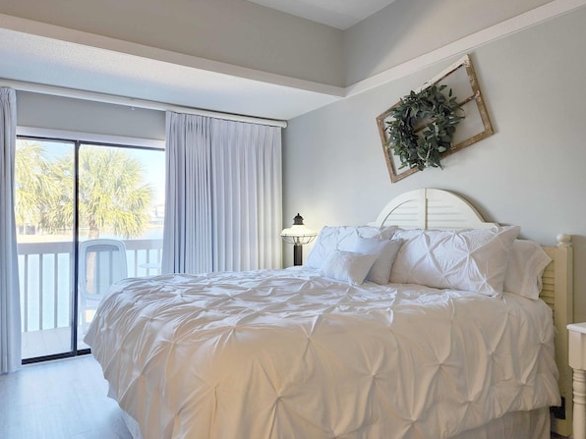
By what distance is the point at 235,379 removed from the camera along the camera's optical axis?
134 cm

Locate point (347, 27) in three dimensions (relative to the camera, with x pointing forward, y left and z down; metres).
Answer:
(3.95, -0.51, -1.81)

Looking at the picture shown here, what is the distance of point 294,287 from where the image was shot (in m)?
2.58

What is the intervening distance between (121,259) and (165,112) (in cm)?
153

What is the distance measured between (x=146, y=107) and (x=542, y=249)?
3.46 metres

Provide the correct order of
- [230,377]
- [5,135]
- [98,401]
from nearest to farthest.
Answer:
[230,377] < [98,401] < [5,135]

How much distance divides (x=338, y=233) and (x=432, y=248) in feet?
3.12

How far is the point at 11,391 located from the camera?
3.00 m

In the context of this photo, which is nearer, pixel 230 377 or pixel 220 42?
pixel 230 377

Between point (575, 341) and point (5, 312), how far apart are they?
3858mm

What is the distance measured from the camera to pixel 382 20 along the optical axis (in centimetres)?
362

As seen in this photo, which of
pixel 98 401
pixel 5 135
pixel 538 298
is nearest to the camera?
pixel 538 298

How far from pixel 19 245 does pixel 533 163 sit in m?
4.10

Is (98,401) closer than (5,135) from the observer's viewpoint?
Yes

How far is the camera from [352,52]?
3.92m

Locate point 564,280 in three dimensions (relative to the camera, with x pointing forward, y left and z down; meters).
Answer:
(2.35, -1.49, 0.33)

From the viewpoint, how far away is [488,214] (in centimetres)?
281

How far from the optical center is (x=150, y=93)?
377 centimetres

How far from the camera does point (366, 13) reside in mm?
3696

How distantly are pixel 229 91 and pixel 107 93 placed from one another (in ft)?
3.61

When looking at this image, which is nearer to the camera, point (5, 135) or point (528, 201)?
point (528, 201)

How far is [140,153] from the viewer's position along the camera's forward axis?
167 inches

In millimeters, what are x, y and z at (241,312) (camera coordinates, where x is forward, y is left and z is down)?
(1878, 230, 414)
